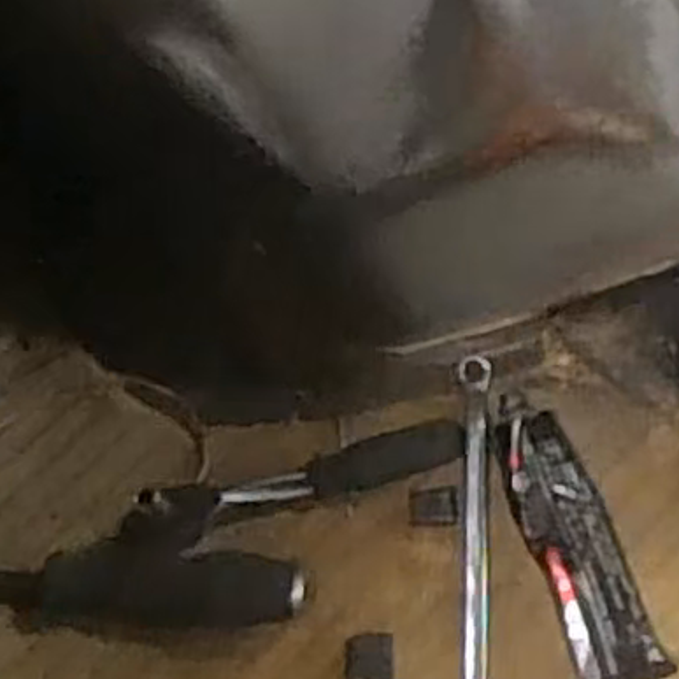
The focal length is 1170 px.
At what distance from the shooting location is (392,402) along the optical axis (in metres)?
0.567

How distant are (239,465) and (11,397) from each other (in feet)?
0.394

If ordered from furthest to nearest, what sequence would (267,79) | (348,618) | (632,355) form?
(632,355), (348,618), (267,79)

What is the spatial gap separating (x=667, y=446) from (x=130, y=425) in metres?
0.255

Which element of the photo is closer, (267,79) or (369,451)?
(267,79)

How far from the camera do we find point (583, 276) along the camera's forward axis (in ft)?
1.838

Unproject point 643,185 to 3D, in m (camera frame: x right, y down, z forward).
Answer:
(0.139, -0.071, 0.538)

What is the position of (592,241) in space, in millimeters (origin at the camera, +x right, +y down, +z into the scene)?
(119, -46, 550)

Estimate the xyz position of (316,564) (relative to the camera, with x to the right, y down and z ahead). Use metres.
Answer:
(-0.010, 0.103, 0.535)

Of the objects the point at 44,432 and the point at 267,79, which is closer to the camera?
the point at 267,79

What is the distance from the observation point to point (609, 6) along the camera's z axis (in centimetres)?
49.4

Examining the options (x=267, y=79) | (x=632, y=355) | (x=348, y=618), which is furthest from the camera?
(x=632, y=355)

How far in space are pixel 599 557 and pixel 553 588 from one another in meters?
0.025

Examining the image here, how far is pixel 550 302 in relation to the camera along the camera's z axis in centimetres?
56.4

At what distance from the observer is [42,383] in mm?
572

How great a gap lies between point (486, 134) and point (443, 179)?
2.7cm

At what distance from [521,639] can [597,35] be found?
26.8cm

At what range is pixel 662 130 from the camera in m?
0.524

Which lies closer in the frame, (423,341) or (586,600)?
(586,600)

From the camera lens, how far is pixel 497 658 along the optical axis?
527mm

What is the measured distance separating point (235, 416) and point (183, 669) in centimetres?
12.2

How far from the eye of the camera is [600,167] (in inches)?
20.55

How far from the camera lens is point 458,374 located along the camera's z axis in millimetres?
565
